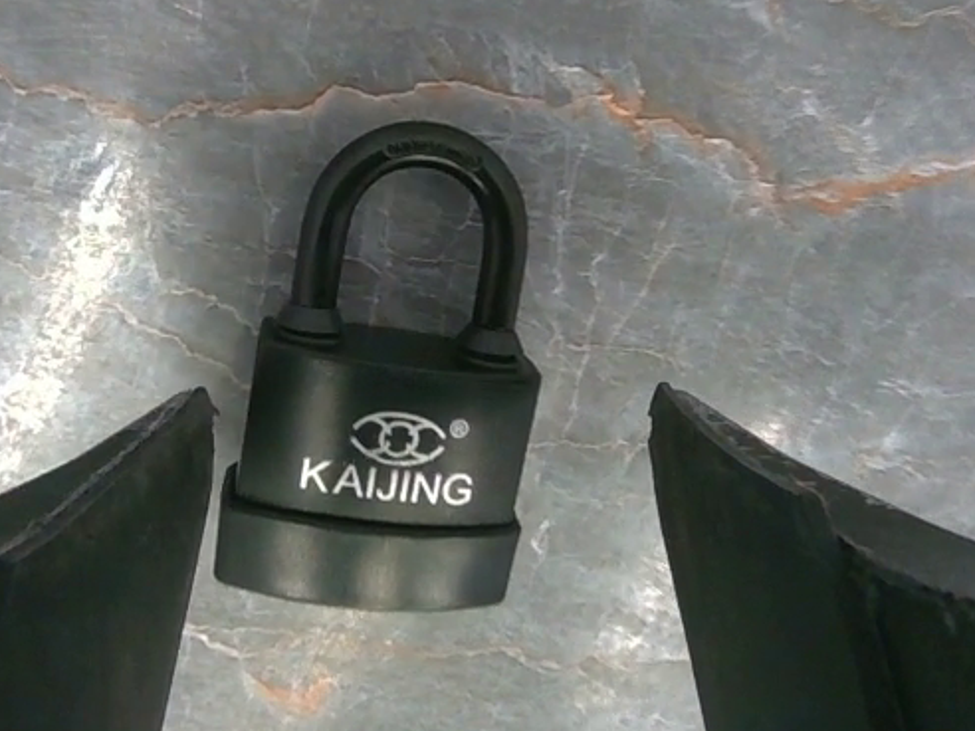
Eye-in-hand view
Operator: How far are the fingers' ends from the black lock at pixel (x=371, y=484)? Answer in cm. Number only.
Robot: 1.7
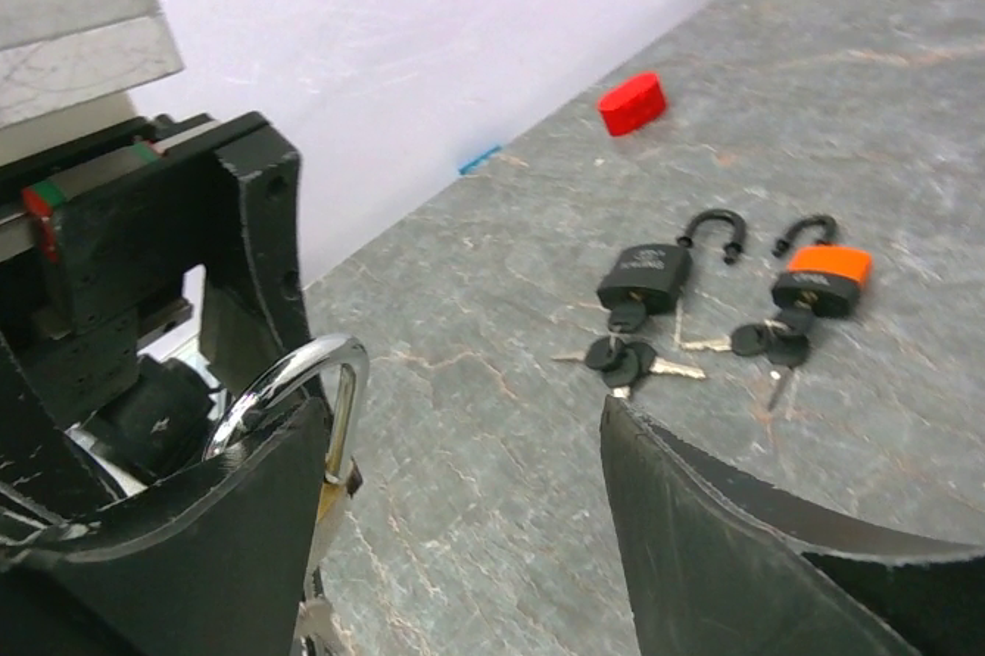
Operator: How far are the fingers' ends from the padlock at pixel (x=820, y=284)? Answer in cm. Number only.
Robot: 30.7
